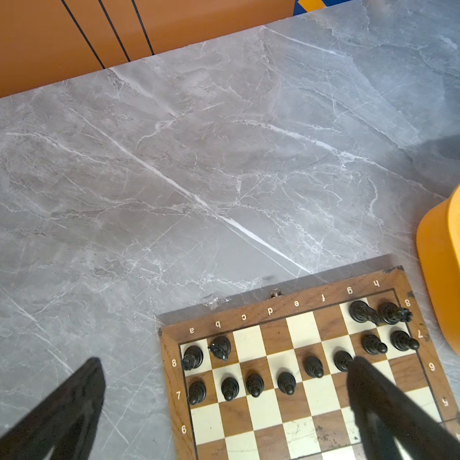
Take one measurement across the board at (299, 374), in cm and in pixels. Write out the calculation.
Actual size: about 23.9 cm
Edges: (167, 392), (437, 356)
Size in pixels = sqrt((437 - 167)^2 + (392 - 356)^2) = 272 px
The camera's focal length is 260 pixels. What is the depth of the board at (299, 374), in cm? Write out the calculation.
Depth = focal length * actual size / size in pixels = 260 * 23.9 / 272 = 22.8 cm
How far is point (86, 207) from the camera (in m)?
0.302
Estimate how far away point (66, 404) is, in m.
0.073
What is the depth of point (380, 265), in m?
0.260
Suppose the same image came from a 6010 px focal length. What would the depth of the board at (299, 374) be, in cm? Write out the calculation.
Depth = focal length * actual size / size in pixels = 6010 * 23.9 / 272 = 528.1 cm
